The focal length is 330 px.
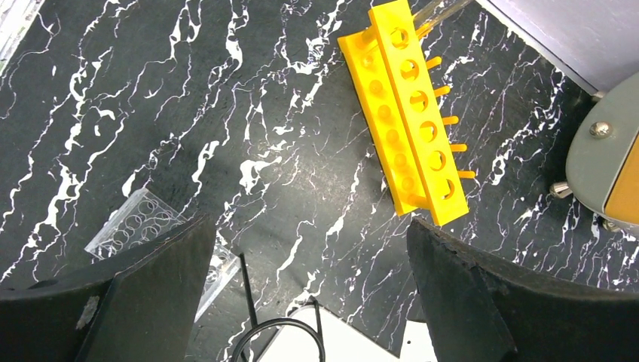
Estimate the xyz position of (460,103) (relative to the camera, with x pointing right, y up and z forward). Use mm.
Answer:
(199, 109, 440)

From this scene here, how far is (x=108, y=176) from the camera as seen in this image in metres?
0.343

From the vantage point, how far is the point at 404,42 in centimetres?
31.8

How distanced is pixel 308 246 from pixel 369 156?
13.6 cm

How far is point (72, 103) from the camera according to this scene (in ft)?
1.085

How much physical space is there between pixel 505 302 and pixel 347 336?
1.244ft

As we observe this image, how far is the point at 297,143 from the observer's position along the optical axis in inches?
15.36

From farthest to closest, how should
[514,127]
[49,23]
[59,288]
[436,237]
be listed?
[514,127] → [49,23] → [436,237] → [59,288]

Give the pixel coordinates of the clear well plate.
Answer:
(136, 222)

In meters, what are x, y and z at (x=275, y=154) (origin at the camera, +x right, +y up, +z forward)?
(-0.045, 0.035, 0.385)

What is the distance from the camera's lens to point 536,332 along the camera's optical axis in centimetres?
6.3

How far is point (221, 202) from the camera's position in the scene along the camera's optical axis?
374 millimetres

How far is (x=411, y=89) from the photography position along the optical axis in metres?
0.321

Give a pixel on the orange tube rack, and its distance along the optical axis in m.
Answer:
(407, 113), 0.322 m

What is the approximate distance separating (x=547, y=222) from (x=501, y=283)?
0.521m

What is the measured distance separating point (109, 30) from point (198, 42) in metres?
0.088

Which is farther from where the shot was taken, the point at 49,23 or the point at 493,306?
the point at 49,23

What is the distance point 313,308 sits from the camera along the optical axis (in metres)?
0.403

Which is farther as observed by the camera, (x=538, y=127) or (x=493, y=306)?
(x=538, y=127)
